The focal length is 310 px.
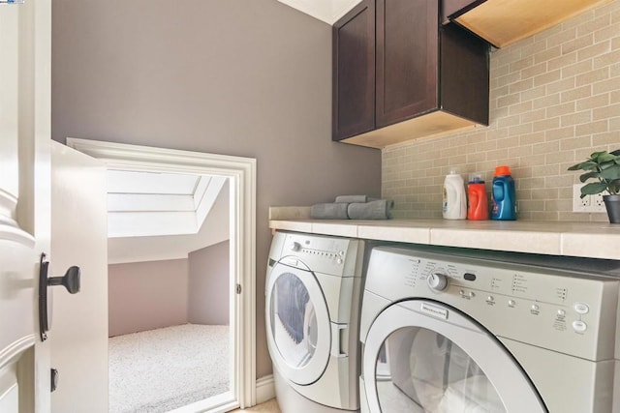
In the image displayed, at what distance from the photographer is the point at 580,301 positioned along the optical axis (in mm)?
626

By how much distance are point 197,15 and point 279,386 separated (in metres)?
2.08

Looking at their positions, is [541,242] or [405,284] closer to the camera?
[541,242]

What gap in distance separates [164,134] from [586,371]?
5.79ft

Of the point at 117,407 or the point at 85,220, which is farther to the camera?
the point at 117,407

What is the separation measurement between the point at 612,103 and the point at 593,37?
1.03ft

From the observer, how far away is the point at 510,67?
1.64 meters

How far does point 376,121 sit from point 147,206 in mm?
2073

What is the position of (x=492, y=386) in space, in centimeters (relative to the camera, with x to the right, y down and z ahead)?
(46, 45, 77)

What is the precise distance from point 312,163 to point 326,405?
4.54 feet

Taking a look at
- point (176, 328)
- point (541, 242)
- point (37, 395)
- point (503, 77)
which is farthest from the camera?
point (176, 328)

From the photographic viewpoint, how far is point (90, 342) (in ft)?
3.88

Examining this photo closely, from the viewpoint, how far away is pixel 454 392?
34.6 inches

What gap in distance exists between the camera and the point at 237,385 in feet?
5.85

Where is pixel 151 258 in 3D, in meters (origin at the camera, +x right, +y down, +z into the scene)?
(-1.60, 0.53, 3.08)

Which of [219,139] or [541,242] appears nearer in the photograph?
[541,242]

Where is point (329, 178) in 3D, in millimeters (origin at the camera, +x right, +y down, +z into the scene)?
(141, -199, 2164)

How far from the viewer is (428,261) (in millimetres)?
929

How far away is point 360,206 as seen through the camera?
1.73 m

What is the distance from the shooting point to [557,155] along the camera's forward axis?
1478 mm

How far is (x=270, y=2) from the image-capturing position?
191 centimetres

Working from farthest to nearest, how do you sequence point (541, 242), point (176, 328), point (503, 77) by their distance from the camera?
point (176, 328), point (503, 77), point (541, 242)

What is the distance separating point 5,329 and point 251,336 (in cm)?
148
